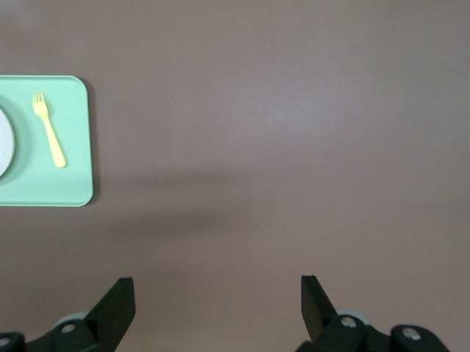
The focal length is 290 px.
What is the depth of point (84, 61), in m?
0.56
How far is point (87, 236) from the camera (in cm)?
60.9
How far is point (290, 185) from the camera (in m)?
0.59
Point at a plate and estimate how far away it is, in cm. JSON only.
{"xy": [7, 139], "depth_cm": 57.8}
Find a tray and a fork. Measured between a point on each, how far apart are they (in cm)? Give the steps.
Tray: pixel (31, 182), depth ≈ 59.1 cm
Fork: pixel (40, 106), depth ≈ 56.7 cm
Gap in the image plane ≈ 15.8 cm
Depth gap = 59.1 − 56.7 = 2.4 cm
Total distance = √(gap in the image plane² + depth gap²) = √(15.8² + 2.4²) = 16.0 cm
